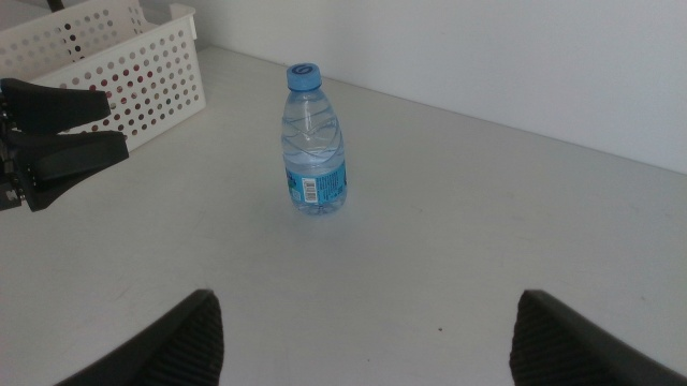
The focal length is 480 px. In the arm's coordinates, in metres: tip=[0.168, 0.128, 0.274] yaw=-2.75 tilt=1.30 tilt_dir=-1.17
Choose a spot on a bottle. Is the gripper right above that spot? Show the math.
Bottle: pixel (315, 144)
Spot straight below the gripper: below the image
Gap right in the image ≈ -0.042 m
Gap up in the image ≈ 0.342 m
Image right, in the arm's axes = (cos(yaw), sin(yaw)) = (cos(-2.75), sin(-2.75)) = (-0.924, -0.382)
Image up, in the arm's axes = (-sin(yaw), cos(yaw)) = (0.382, -0.924)
Move = gap right * image right + gap up * image up = -0.042 * (-0.924, -0.382) + 0.342 * (0.382, -0.924) = (0.169, -0.300) m
New position = tip + move = (0.168, 0.128) + (0.169, -0.300) = (0.337, -0.172) m
Length of the move = sqrt(0.169^2 + (-0.300)^2) = 0.344 m
Lined up (within 0.02 m)? 0.344 >= 0.02, so no
